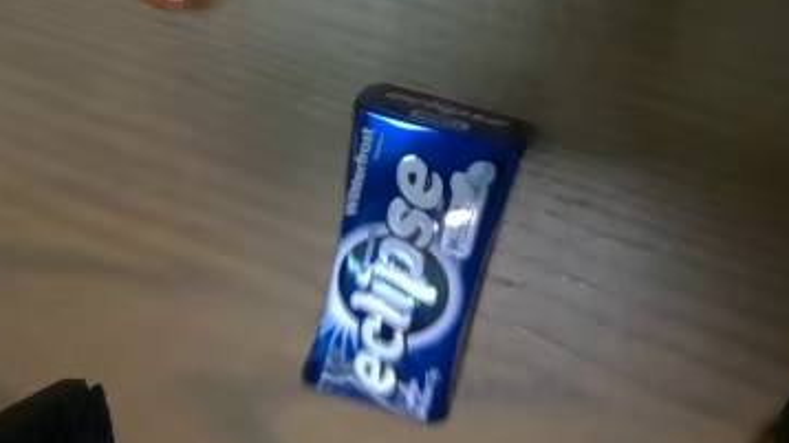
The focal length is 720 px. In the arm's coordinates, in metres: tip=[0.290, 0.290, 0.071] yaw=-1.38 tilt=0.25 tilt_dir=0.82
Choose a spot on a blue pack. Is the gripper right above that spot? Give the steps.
Blue pack: pixel (415, 285)
Where the gripper would land: (504, 212)
Offset right in the image ≈ -0.020 m
Offset up in the image ≈ -0.020 m
Image right, in the arm's axes = (cos(yaw), sin(yaw)) = (cos(-1.38), sin(-1.38)) = (0.190, -0.982)
Image up, in the arm's axes = (-sin(yaw), cos(yaw)) = (0.982, 0.190)
Move = offset right × image right + offset up × image up = -0.020 × (0.190, -0.982) + (-0.020) × (0.982, 0.190) = (-0.023, 0.016) m
Goal = tip + move = (0.290, 0.290) + (-0.023, 0.016) = (0.267, 0.306) m
Length of the move = √((-0.023)² + 0.016²) = 0.028 m
Lined up (within 0.02 m)? 0.028 ≥ 0.02, so no
